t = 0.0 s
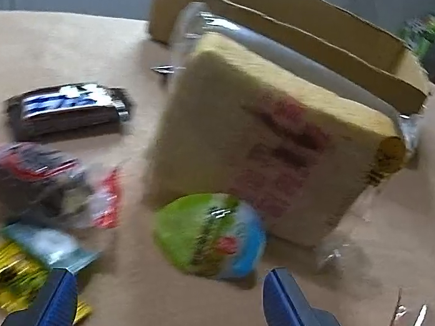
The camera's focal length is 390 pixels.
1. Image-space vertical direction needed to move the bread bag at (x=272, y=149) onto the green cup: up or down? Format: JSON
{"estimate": "down"}
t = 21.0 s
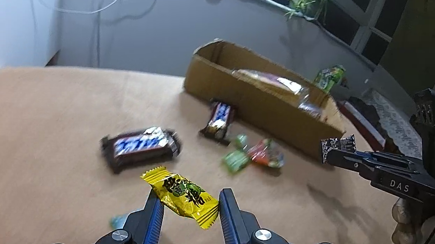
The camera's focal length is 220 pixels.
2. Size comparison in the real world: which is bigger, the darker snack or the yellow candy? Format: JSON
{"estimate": "darker snack"}
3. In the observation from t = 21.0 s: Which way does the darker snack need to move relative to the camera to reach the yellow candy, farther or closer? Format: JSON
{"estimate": "closer"}
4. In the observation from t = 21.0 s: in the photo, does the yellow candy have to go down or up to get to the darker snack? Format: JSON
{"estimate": "up"}
